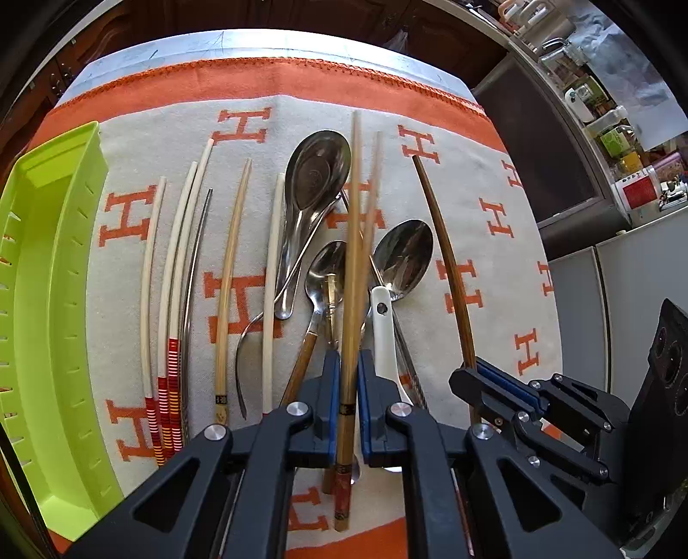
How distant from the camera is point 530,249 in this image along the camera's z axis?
26.7cm

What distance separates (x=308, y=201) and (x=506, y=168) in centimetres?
30.2

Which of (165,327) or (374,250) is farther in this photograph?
(374,250)

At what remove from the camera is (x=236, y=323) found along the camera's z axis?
15.3 cm

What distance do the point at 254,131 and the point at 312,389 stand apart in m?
0.201

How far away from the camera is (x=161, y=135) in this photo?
0.155m

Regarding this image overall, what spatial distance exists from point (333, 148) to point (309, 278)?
88 mm

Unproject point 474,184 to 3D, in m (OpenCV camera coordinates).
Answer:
(0.148, -0.121, 0.253)

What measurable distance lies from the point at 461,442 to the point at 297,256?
142 millimetres

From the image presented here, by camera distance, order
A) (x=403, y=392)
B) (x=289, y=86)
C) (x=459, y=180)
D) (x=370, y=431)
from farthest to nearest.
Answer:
(x=459, y=180)
(x=289, y=86)
(x=403, y=392)
(x=370, y=431)

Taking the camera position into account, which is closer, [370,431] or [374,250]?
[370,431]

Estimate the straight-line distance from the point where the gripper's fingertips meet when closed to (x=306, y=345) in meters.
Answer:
0.033

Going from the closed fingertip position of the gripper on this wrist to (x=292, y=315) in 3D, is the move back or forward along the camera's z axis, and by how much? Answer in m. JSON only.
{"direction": "forward", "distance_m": 0.034}

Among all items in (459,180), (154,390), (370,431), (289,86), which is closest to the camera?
(370,431)

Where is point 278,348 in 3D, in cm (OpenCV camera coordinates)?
(-3.9, 3.5, 15.7)

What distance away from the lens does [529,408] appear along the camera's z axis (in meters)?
0.102

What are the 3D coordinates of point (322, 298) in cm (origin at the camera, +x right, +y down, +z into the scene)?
(-1.3, 0.4, 16.9)

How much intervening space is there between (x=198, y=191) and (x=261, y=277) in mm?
80

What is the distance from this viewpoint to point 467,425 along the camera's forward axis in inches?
7.43

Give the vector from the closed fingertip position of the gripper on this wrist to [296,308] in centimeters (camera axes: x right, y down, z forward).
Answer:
(-2.9, -2.4, 3.6)

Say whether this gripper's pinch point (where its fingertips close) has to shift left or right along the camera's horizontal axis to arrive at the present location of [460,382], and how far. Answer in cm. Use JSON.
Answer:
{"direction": "right", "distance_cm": 6.7}

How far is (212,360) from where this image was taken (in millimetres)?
144

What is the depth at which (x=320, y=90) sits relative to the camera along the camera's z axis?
21.3 centimetres

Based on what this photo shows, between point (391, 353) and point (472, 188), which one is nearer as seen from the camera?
point (391, 353)

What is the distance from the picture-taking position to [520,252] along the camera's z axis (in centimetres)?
25.6

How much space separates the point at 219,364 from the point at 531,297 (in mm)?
312

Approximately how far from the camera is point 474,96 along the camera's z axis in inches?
26.30
